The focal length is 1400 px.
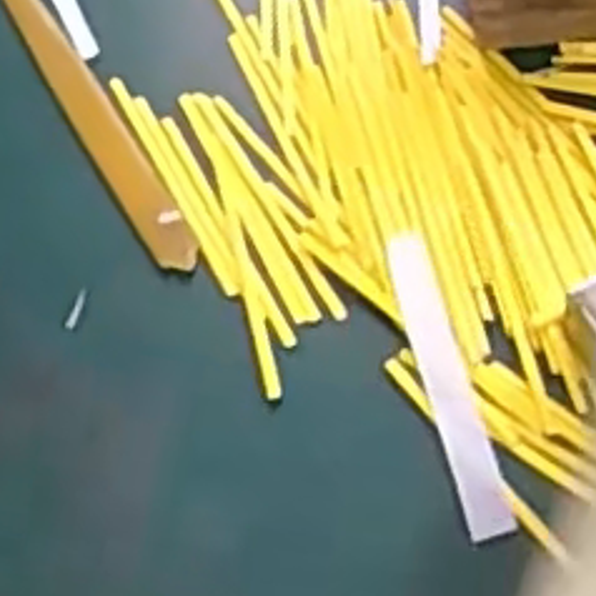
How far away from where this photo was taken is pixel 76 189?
1.712 feet

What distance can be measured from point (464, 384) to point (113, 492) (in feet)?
0.386

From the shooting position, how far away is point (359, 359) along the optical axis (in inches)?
18.75

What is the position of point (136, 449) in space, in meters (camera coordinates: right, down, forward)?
(-0.051, 0.048, 0.461)

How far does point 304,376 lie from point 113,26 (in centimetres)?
17.3

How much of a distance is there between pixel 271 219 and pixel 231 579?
133 millimetres

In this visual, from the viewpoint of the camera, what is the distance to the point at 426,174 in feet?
1.661

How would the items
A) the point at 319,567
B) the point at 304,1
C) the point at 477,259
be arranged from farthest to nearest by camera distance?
the point at 304,1, the point at 477,259, the point at 319,567

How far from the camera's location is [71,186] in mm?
522

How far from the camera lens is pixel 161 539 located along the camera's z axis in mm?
445

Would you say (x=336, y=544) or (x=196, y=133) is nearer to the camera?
(x=336, y=544)

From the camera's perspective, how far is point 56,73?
21.53 inches

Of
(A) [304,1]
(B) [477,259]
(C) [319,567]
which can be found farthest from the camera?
(A) [304,1]

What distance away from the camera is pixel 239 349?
48.3 centimetres

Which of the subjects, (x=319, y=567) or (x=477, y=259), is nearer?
(x=319, y=567)

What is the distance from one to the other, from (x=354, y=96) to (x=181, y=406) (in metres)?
0.139

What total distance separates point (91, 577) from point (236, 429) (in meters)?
0.065

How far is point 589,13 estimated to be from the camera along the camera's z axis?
20.57 inches

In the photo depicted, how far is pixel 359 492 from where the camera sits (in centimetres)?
45.0

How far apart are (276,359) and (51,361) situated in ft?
0.250

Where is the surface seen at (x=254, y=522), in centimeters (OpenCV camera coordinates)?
(-1.3, 6.9, 44.7)

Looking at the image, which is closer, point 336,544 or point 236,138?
point 336,544

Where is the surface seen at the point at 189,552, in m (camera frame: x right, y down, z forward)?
(-0.033, 0.077, 0.444)
